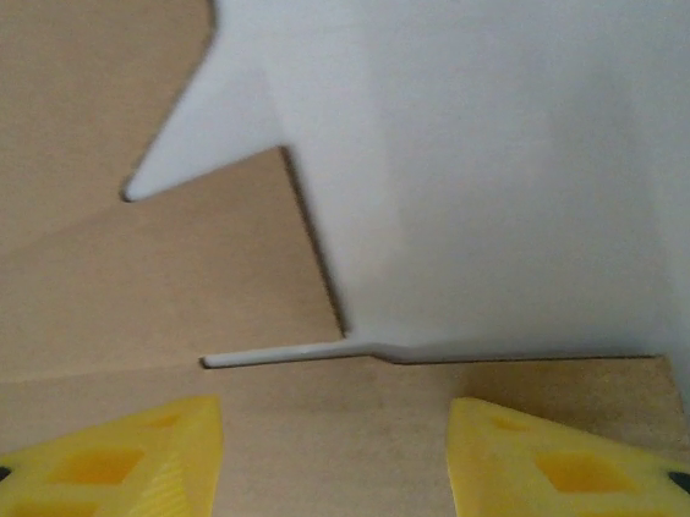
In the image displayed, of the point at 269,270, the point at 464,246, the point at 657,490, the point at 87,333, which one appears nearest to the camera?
the point at 657,490

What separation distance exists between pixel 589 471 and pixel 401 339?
1.59 inches

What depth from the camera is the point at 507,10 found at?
75 mm

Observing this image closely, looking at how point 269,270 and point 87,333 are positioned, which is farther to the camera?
point 87,333

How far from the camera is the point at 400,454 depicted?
110 mm

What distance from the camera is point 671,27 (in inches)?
2.64

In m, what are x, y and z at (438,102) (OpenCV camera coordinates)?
(0.016, -0.027, 0.083)

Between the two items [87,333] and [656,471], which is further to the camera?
[87,333]

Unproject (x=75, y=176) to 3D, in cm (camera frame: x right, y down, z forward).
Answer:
(-7.6, -2.3, 13.1)

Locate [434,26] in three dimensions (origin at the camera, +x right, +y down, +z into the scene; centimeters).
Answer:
(1.5, -3.9, 8.0)

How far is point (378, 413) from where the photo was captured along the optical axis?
0.109 m

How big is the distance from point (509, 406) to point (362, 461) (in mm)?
40

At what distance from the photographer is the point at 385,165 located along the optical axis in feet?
0.298

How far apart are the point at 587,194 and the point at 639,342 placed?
27 millimetres

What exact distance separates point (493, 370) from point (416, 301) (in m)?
0.020

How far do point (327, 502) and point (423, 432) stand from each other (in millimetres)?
39

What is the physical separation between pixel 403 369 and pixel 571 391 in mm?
32

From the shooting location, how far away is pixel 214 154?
107mm

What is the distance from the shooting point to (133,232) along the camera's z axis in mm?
127

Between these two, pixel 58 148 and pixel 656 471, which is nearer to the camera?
pixel 656 471

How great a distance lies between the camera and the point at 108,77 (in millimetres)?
114

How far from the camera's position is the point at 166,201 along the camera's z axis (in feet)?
0.387

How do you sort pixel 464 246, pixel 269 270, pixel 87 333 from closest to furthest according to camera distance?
pixel 464 246, pixel 269 270, pixel 87 333
